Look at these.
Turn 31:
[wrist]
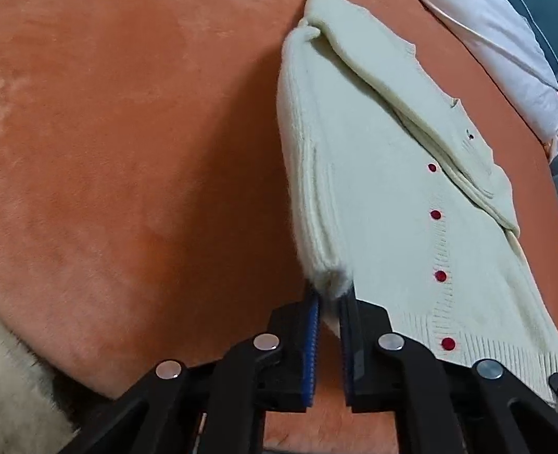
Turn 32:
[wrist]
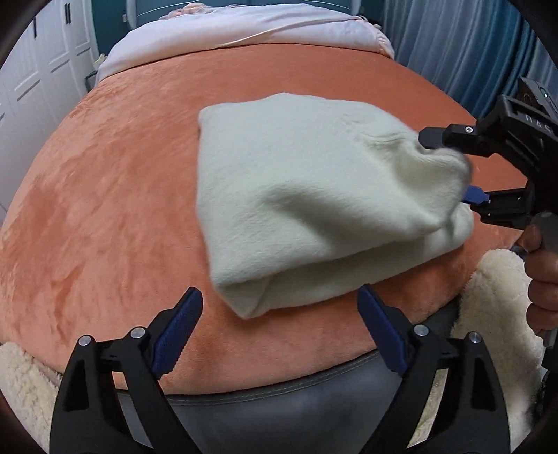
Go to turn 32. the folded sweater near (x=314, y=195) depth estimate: 0.121 m
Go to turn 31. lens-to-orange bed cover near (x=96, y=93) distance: 0.177 m
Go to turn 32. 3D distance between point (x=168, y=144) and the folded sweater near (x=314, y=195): 0.250 m
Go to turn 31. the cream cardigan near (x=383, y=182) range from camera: 0.305 m
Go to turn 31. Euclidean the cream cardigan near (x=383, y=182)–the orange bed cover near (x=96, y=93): 0.265 m
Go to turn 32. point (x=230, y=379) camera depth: 0.132 m
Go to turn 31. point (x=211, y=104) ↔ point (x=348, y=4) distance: 0.340 m
